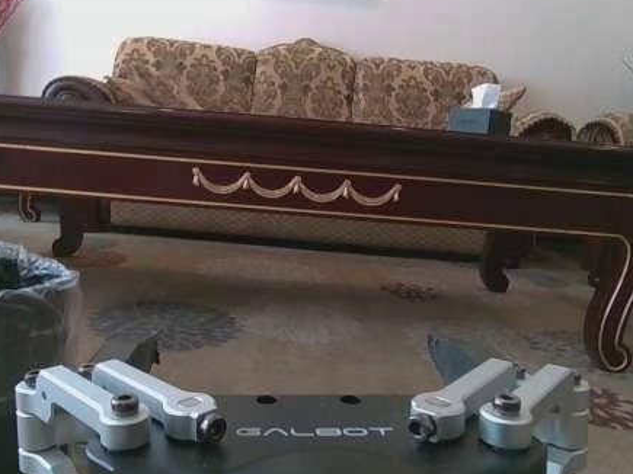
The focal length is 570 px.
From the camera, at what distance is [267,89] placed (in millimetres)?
2918

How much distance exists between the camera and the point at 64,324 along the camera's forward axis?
28.14 inches

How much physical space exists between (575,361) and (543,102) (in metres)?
2.286

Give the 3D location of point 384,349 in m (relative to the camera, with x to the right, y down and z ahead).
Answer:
(0.154, 0.258, 1.337)

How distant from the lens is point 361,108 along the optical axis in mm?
2946

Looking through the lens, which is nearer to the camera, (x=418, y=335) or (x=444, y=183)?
(x=444, y=183)

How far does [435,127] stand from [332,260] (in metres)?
1.010

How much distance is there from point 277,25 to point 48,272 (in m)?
2.685

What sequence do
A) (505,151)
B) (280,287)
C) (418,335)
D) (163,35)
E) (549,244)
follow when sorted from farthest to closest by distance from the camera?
(163,35)
(549,244)
(280,287)
(418,335)
(505,151)

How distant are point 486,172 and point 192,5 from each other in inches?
95.90

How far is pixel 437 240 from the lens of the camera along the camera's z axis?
8.146 feet

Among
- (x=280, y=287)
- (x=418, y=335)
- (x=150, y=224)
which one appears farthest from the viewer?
(x=150, y=224)

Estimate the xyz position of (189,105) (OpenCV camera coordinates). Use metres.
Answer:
(-0.560, -0.584, 2.461)

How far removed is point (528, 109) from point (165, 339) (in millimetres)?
2726

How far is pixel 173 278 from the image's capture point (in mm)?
1775

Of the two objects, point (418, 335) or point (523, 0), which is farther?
point (523, 0)

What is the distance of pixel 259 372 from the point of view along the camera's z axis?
1.127 meters

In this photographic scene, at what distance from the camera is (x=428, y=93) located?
2.939m

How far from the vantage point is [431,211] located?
125.7cm

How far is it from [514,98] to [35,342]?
7.666 ft

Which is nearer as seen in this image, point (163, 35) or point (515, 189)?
point (515, 189)

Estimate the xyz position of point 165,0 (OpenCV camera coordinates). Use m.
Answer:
(-0.851, -1.334, 3.087)

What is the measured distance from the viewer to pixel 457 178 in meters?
1.243
